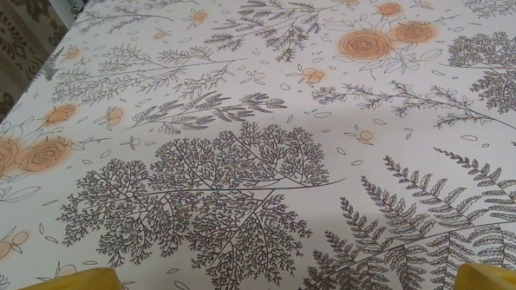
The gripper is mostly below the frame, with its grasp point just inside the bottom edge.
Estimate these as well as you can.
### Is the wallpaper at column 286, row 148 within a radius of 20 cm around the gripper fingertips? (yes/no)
yes

